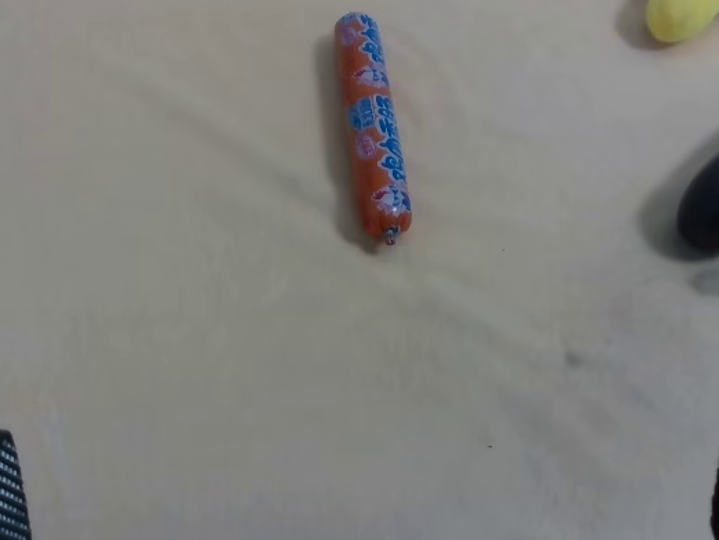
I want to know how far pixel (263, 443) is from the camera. 38.1 cm.
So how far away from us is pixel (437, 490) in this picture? 37.2 cm.
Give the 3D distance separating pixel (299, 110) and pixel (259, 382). 18.1 cm.
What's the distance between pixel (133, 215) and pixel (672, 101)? 32.5 cm.
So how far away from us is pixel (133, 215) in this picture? 45.1 cm.
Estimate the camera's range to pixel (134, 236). 44.3 cm.
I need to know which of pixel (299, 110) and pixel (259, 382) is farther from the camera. Pixel (299, 110).
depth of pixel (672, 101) 51.8 cm.
